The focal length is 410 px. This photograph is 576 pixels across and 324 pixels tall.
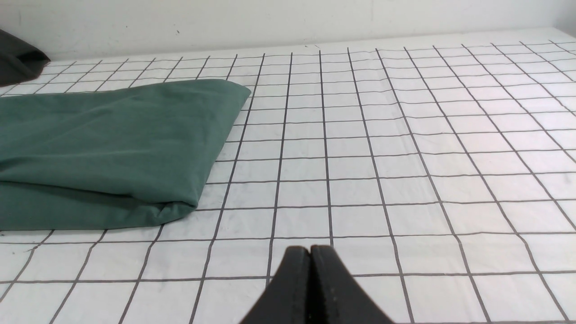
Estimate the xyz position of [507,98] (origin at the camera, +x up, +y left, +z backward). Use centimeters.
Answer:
(8.9, -26.5, -51.5)

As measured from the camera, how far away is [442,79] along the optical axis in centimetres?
57.4

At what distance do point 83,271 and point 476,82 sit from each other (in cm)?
51.5

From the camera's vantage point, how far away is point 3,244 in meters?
0.339

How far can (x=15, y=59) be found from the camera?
2.159ft

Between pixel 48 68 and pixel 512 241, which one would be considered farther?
pixel 48 68

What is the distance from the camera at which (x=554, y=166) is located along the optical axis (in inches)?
15.46

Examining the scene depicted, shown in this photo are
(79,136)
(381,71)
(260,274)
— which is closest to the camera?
(260,274)

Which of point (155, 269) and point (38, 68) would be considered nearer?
point (155, 269)

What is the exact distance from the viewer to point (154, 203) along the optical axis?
354 millimetres

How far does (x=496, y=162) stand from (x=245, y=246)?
260 mm

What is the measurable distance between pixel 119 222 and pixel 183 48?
47.6cm

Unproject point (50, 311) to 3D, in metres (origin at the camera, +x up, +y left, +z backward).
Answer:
(-0.097, 0.169, -0.280)

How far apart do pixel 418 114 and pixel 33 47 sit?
2.180 ft

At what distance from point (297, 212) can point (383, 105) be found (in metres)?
0.227

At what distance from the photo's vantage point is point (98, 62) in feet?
2.315

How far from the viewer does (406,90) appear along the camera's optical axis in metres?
0.548

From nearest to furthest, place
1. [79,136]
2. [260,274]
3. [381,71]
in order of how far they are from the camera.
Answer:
[260,274] < [79,136] < [381,71]

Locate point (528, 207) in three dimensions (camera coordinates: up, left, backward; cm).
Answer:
(-3.2, -19.5, -34.6)

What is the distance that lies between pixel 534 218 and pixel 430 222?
0.088 meters

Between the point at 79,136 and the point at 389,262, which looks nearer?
the point at 389,262

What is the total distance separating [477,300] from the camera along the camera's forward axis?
0.888 feet

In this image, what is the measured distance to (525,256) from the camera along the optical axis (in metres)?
0.301
